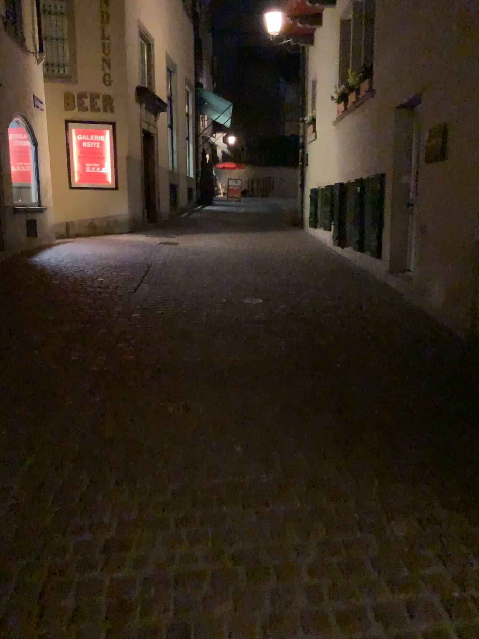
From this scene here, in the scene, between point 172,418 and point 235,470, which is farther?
point 172,418

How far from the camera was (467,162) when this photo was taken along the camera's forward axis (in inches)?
171

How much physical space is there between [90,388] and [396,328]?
2503mm

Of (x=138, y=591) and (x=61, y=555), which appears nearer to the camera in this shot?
(x=138, y=591)

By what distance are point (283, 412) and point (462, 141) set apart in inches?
107

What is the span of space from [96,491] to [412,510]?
4.24 ft

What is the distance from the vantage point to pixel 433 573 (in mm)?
1821

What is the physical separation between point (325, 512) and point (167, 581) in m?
0.67

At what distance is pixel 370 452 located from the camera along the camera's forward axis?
2636 mm

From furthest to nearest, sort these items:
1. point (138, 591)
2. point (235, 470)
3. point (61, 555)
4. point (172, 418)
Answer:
point (172, 418) → point (235, 470) → point (61, 555) → point (138, 591)

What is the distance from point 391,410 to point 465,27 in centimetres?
297

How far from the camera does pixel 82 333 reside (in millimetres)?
4620

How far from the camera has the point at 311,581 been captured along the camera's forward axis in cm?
181

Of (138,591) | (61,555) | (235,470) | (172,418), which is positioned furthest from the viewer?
(172,418)

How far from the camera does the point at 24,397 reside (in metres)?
3.34

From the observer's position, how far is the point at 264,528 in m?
2.08

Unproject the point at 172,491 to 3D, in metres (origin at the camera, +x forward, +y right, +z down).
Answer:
(2.35, -0.28, 0.72)

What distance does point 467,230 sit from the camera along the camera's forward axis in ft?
14.6

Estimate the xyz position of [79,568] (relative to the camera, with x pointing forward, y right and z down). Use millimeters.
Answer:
(1922, -546, 851)

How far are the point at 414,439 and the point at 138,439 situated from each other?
4.51ft

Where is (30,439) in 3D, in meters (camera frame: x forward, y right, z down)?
(2.84, -1.06, 0.61)

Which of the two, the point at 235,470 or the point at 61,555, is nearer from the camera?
the point at 61,555

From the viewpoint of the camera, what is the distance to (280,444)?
108 inches
